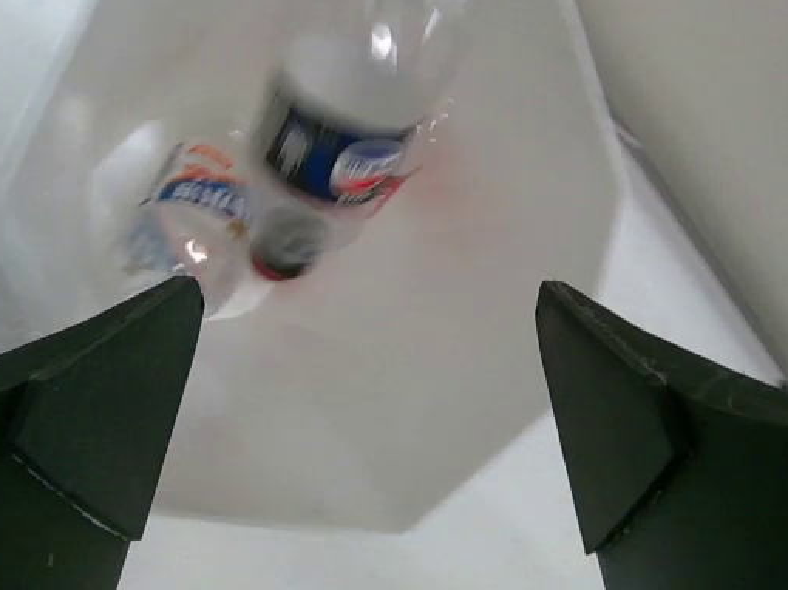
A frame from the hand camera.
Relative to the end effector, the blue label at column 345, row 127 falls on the left.
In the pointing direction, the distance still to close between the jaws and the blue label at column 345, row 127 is 0.14 m.
